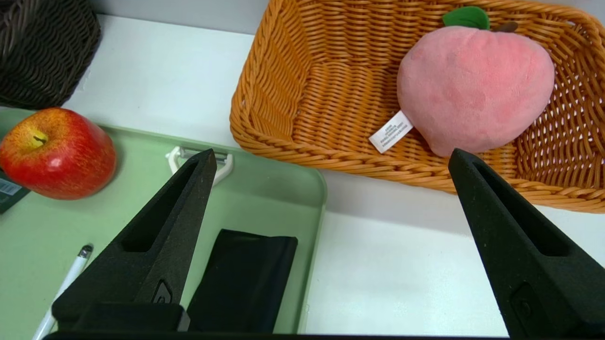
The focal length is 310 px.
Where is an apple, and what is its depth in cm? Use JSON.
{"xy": [57, 151], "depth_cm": 24.7}
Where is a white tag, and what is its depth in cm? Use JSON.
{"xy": [395, 129], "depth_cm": 29.5}
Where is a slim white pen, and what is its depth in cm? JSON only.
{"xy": [47, 326], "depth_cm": 25.3}
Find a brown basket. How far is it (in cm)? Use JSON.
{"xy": [314, 102], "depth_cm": 32.9}
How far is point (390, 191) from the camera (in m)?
0.32
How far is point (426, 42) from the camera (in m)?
0.26
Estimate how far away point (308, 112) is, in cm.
32.4
